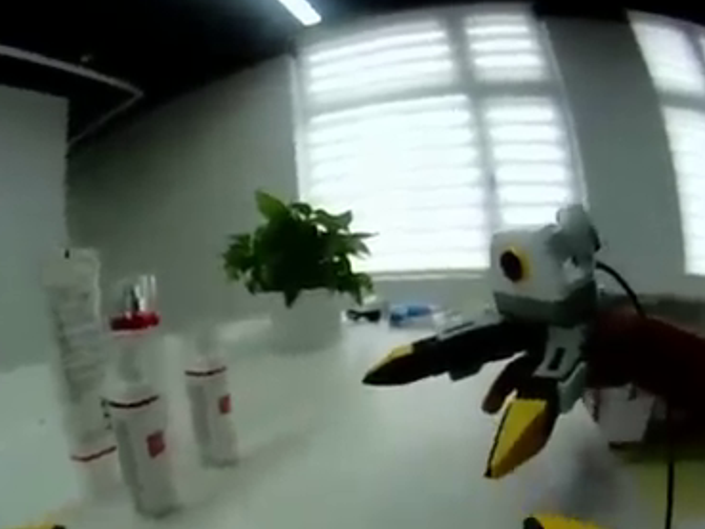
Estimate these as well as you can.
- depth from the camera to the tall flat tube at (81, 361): 9.1 inches.
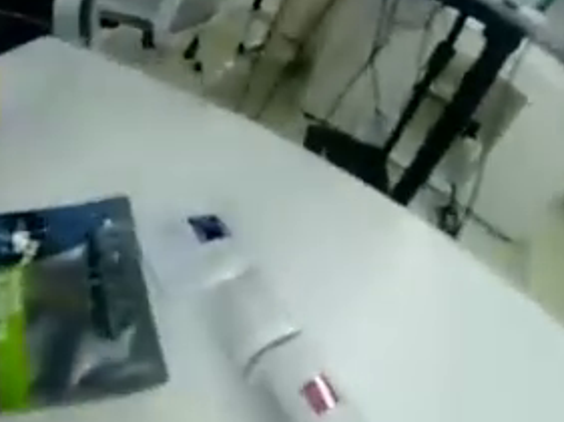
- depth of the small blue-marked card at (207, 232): 9.7 inches.
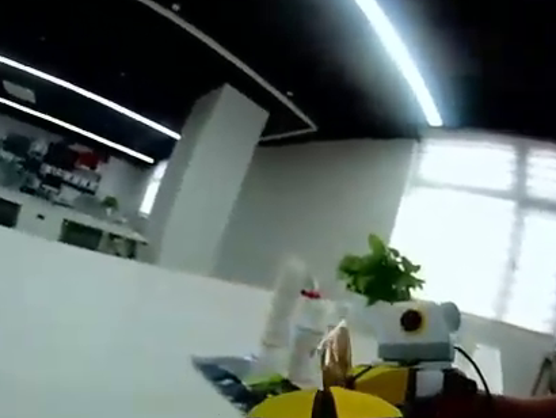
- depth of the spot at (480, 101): 81.7 inches.
